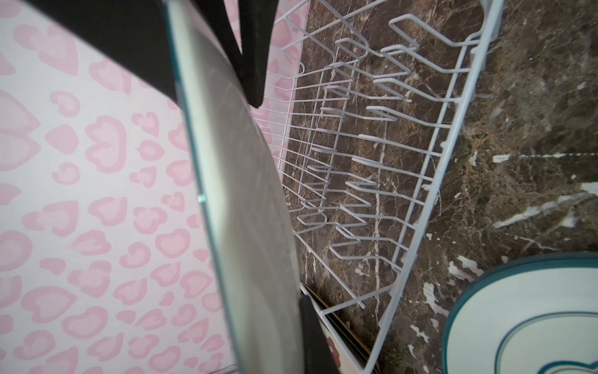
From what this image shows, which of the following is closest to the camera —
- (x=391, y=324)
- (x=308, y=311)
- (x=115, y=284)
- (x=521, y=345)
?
(x=308, y=311)

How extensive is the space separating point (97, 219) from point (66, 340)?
0.835 ft

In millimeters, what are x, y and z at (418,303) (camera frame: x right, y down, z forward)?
(148, 127, 243)

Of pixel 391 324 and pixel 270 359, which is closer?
pixel 270 359

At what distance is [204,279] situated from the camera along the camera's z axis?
21.62 inches

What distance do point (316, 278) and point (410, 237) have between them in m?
0.210

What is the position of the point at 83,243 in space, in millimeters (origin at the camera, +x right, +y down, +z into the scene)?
(-418, 108, 421)

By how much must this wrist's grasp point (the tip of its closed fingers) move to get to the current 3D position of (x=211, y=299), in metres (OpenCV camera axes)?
(-0.214, 0.234, 0.475)

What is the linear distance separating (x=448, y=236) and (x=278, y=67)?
0.486 metres

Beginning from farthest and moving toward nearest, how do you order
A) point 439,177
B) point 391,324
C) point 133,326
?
point 133,326, point 391,324, point 439,177

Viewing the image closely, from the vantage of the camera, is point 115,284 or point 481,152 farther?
point 115,284

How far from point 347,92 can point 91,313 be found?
671 mm

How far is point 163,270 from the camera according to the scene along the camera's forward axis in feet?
1.639

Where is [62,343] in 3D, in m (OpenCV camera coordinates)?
(-0.477, 0.307, 0.435)

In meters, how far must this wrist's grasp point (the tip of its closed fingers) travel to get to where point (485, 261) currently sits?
0.209

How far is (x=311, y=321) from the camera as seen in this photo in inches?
2.93

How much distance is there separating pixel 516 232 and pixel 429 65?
0.178 metres

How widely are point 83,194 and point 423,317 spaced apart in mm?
591

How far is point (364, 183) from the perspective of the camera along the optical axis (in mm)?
315

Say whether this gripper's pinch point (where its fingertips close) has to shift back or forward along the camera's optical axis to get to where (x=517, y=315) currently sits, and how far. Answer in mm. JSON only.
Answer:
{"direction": "forward", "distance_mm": 69}

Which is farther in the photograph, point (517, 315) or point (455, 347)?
point (455, 347)

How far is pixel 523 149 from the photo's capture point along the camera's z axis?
17.8 cm

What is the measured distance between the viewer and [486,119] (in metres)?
0.199

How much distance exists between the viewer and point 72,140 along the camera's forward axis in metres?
0.383

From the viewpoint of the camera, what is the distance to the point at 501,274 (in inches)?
6.29

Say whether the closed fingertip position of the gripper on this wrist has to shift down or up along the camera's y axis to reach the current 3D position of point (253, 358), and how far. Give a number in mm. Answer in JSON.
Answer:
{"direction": "up", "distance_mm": 18}

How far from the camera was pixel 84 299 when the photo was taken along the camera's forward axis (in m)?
0.440
